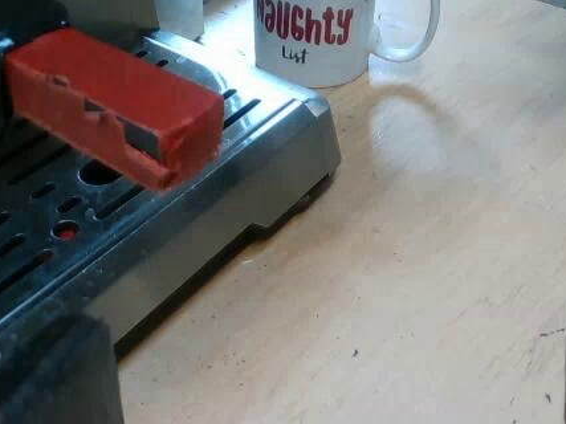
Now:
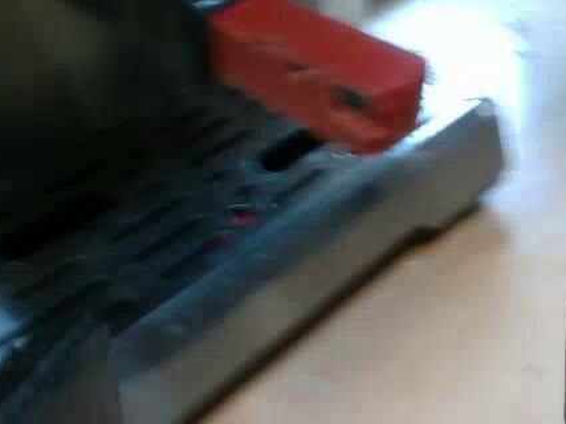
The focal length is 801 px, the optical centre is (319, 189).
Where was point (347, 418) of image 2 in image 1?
[182, 421]
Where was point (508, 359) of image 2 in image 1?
[334, 351]
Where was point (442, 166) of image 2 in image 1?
[269, 171]
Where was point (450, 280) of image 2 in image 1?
[280, 279]
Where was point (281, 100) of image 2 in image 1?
[79, 136]
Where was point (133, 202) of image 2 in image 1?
out of view
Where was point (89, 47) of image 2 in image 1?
out of view
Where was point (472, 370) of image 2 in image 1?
[301, 364]
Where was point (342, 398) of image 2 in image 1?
[177, 402]
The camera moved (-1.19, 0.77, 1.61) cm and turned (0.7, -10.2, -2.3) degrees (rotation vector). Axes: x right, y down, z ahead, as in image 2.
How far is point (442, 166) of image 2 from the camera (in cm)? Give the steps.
Match in image 1: (269, 171)
Lens distortion: small
With the camera's turn undone = (269, 171) rotated by (-0.7, 10.2, 2.3) degrees = (413, 182)
Shift in x = 413 - 442 = -29 px
Pixels from centre = 413 - 319 = 94 px
Depth = (focal length * move right - pixels from centre * move ahead) / shift = (801 * (-1.19) - 94 * 1.61) / (-29) = (-953.19 - 151.34) / (-29) = -1104.53 / (-29) = 38.1 cm
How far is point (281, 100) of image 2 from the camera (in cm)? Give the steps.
Match in image 1: (79, 136)
Lens distortion: small
With the camera's turn undone = (79, 136) rotated by (-0.7, 10.2, 2.3) degrees = (230, 141)
Shift in x = 230 - 281 = -51 px
Pixels from centre = 230 - 319 = -89 px
Depth = (focal length * move right - pixels from centre * move ahead) / shift = (801 * (-1.19) - (-89) * 1.61) / (-51) = (-953.19 - (-143.29)) / (-51) = -809.9 / (-51) = 15.9 cm
